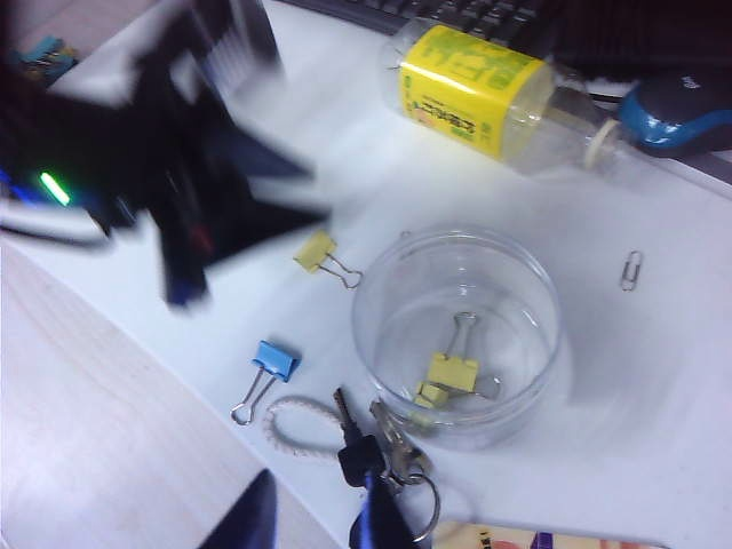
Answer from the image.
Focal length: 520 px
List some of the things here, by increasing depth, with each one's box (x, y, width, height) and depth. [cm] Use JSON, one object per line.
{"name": "bunch of keys", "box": [334, 389, 106, 160], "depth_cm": 26.6}
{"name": "yellow binder clip", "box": [414, 381, 34, 27], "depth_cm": 27.8}
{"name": "yellow binder clip", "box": [427, 312, 52, 80], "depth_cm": 28.3}
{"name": "silver paper clip", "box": [620, 250, 24, 42], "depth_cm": 30.4}
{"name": "blue computer mouse", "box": [619, 69, 113, 89], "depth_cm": 30.7}
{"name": "blue binder clip", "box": [231, 341, 70, 84], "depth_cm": 30.8}
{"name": "plastic bottle", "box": [382, 19, 238, 154], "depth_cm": 31.8}
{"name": "clear plastic jar", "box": [352, 226, 211, 223], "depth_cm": 32.0}
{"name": "yellow binder clip", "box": [294, 230, 69, 59], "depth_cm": 35.0}

